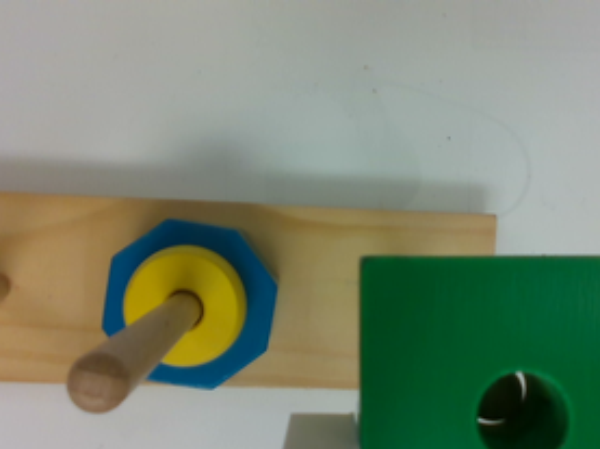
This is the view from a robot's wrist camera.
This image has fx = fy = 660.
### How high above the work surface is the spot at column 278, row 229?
0.020 m

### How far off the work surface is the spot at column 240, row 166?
0.000 m

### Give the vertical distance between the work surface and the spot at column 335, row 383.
0.020 m

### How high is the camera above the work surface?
0.329 m

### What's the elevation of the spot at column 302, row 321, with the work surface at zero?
0.020 m

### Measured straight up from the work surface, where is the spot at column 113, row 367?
0.182 m

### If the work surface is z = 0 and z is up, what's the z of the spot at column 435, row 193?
0.000 m

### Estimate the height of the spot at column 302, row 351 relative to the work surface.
0.020 m

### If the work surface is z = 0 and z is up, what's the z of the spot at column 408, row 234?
0.019 m

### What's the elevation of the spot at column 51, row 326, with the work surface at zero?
0.018 m

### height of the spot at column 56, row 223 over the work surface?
0.018 m

